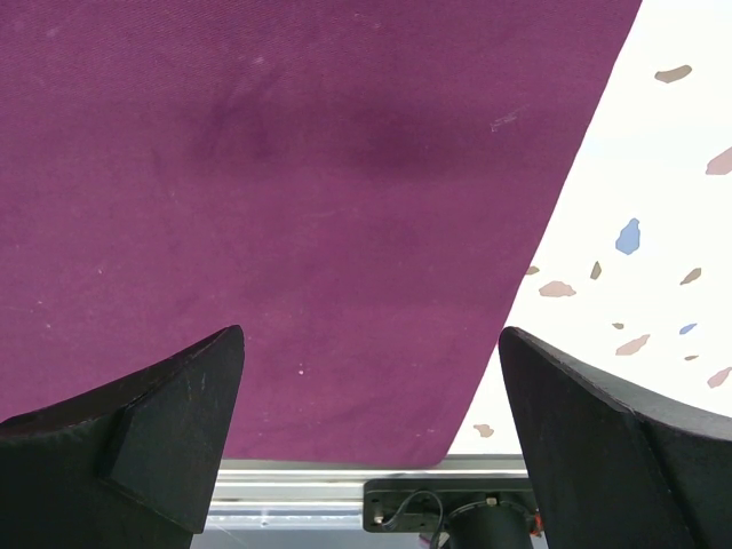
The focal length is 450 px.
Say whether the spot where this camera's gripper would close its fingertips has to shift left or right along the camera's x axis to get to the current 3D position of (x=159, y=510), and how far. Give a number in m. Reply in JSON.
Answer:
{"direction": "left", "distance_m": 0.043}

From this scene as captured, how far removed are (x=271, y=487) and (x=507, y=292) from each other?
0.249 metres

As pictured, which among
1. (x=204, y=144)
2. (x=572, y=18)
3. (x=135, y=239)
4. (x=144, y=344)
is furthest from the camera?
(x=144, y=344)

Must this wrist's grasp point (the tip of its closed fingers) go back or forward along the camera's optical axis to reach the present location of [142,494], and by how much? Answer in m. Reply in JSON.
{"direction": "back", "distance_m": 0.065}

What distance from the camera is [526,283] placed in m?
0.241

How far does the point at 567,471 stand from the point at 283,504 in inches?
13.10

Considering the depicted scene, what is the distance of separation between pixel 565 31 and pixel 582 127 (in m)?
0.040

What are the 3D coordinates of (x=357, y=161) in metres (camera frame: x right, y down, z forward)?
(-0.008, -0.053, 0.198)

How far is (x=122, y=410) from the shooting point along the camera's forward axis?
79 millimetres

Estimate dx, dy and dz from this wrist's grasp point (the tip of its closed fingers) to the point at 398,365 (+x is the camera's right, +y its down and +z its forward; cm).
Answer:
(1.6, 3.3, 12.6)

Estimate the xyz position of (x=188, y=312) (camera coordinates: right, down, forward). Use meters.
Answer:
(-0.103, 0.017, 0.248)

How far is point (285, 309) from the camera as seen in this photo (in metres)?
0.247

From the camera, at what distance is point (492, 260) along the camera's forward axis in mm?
230

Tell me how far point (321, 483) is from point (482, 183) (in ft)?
0.890

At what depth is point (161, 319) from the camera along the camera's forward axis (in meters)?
0.250

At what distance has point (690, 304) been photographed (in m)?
0.252

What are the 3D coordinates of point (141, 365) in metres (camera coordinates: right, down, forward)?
(-0.142, 0.051, 0.271)

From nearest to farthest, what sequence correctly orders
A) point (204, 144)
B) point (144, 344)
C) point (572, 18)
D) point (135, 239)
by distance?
point (572, 18)
point (204, 144)
point (135, 239)
point (144, 344)

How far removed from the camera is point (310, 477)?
35.1 cm

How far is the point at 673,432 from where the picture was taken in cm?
6.3

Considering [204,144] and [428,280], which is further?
[428,280]

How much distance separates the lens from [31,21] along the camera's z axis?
16.3cm

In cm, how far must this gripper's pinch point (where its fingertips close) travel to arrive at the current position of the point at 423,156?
9.0

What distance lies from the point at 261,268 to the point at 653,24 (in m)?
0.197

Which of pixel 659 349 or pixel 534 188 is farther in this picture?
pixel 659 349

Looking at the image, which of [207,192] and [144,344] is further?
[144,344]

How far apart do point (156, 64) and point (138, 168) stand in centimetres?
4.7
